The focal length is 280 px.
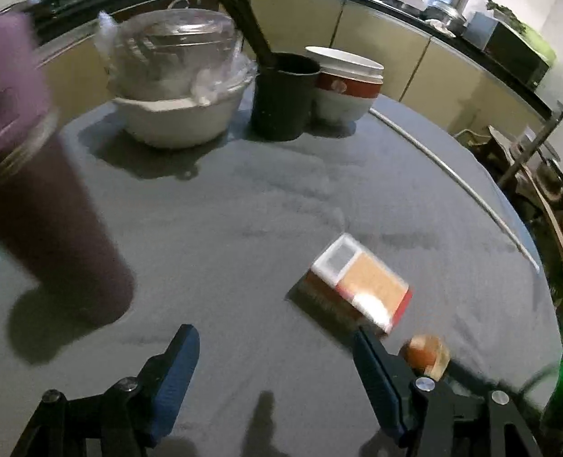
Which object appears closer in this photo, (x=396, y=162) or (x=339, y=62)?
(x=339, y=62)

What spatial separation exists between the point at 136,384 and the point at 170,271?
16.9 cm

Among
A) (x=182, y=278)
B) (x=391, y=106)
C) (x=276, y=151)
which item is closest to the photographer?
(x=182, y=278)

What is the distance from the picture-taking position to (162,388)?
0.233 feet

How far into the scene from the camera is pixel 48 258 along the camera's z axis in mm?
109

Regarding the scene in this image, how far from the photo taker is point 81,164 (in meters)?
0.28

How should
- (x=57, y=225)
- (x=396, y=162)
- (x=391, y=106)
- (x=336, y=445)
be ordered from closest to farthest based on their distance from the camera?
1. (x=57, y=225)
2. (x=336, y=445)
3. (x=396, y=162)
4. (x=391, y=106)

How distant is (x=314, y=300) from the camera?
0.783ft

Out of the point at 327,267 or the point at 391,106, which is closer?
the point at 327,267

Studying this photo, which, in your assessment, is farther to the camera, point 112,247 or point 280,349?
point 280,349

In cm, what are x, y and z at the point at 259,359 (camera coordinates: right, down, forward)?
(-1.7, 10.3, 20.1)

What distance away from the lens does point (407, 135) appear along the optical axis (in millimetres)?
444

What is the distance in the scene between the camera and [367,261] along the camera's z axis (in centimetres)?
21.7

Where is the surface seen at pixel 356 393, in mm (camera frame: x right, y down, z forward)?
(64, 136, 197)

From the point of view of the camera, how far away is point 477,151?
121.9cm

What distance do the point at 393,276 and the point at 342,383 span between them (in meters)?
0.10

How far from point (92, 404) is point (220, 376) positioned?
14.1cm

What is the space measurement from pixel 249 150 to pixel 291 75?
0.11 meters

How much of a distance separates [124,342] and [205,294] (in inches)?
3.20

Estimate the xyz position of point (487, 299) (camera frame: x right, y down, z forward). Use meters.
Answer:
(0.270, 0.084, 0.282)

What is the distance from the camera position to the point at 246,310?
223 mm

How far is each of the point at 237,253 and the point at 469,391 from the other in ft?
0.84

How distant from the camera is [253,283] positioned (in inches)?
9.37
